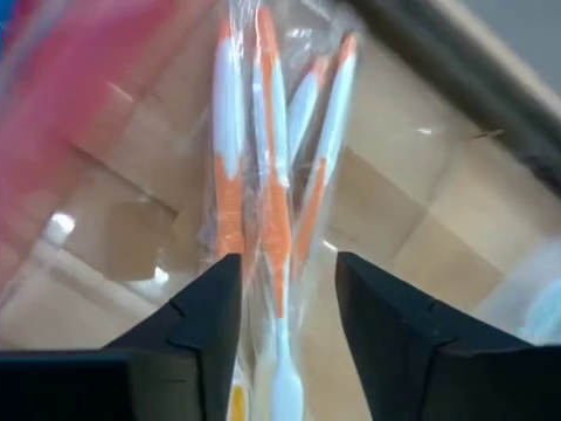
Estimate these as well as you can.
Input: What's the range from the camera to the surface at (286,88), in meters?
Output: It's roughly 0.171 m from the lens.
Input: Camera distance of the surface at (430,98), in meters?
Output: I'd estimate 0.193 m.
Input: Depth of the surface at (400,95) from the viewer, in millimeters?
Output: Depth: 190 mm.
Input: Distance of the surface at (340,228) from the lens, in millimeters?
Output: Depth: 189 mm.
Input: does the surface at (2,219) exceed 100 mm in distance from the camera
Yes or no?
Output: yes
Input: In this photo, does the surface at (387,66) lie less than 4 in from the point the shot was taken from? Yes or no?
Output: no
